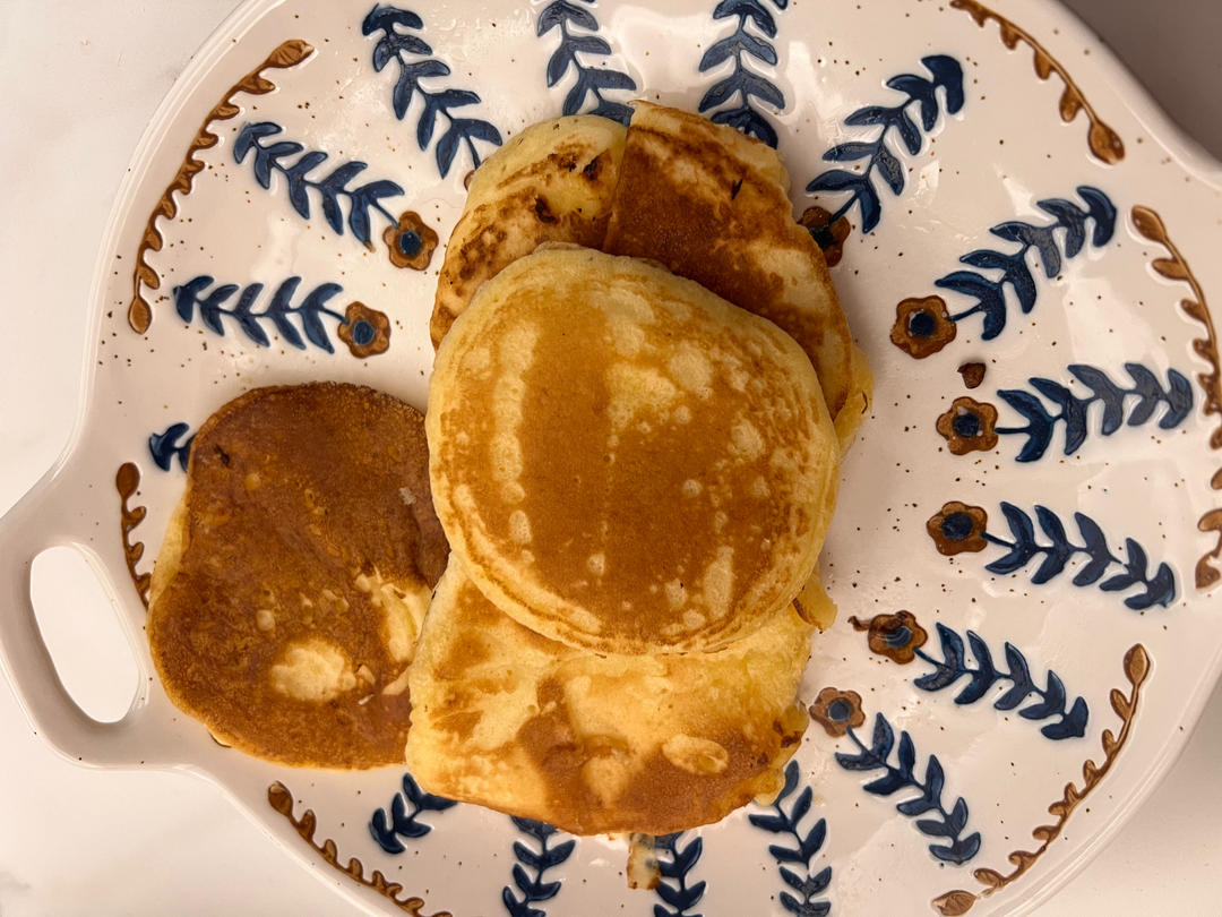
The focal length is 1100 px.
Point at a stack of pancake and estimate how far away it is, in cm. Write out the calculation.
Position in the image: (627, 474)
Edges: (597, 831), (656, 108)
Span in the image = √((656 - 597)² + (831 - 108)²) = 725 px
True span ≈ 17.7 cm
Distance from the camera = focal length · true span / span in the image = 1100 · 17.7 / 725 = 26.9 cm
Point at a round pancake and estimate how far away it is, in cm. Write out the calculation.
Position in the image: (627, 456)
Edges: (458, 320), (795, 592)
Span in the image = √((795 - 458)² + (592 - 320)²) = 433 px
True span ≈ 10.2 cm
Distance from the camera = focal length · true span / span in the image = 1100 · 10.2 / 433 = 25.9 cm
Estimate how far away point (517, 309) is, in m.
0.256
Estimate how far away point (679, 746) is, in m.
0.287
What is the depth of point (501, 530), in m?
0.263
